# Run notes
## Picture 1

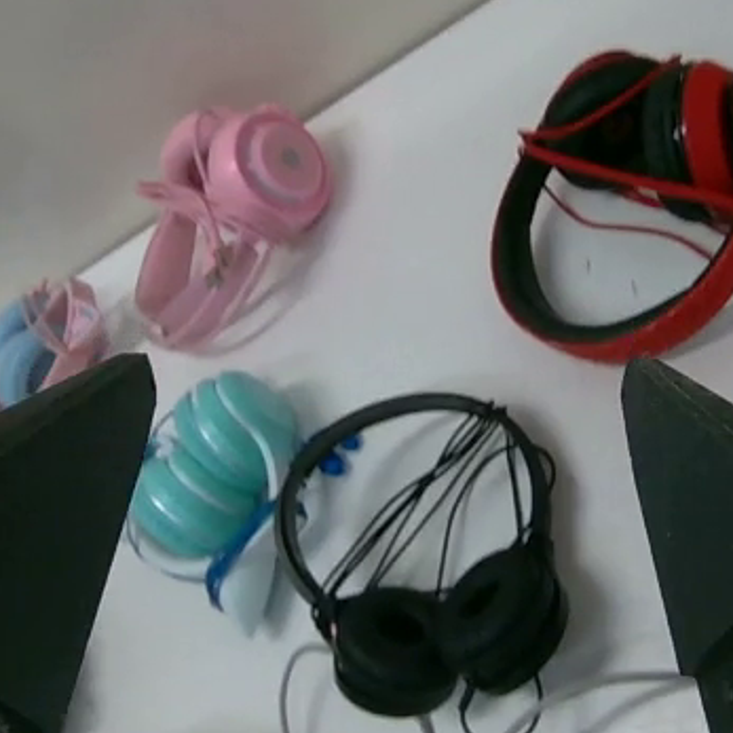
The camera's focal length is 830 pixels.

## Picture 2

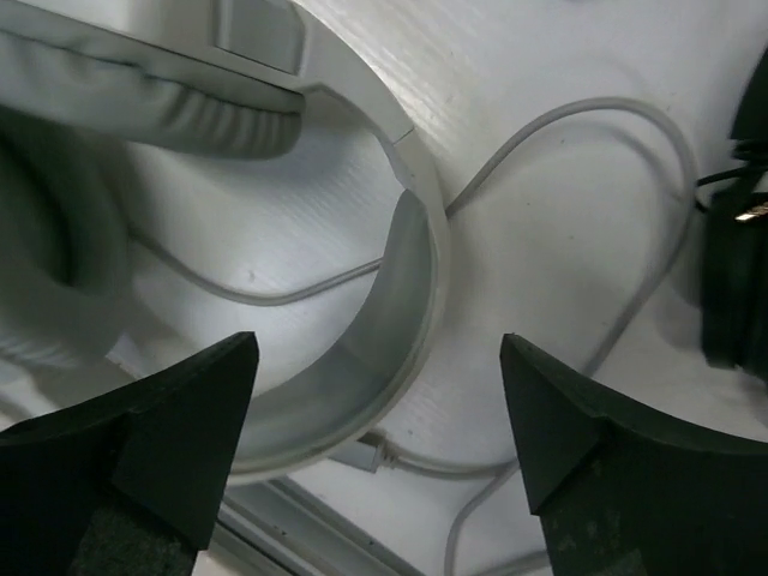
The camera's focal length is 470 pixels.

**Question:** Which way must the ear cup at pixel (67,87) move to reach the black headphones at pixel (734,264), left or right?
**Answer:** right

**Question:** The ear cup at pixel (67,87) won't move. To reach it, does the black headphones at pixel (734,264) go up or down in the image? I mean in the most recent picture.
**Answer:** up

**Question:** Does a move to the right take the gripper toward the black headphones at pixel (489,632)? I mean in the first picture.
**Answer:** yes

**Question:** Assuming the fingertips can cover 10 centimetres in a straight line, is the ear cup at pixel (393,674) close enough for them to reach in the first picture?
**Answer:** no

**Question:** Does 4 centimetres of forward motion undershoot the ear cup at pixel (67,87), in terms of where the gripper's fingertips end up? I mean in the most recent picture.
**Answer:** no

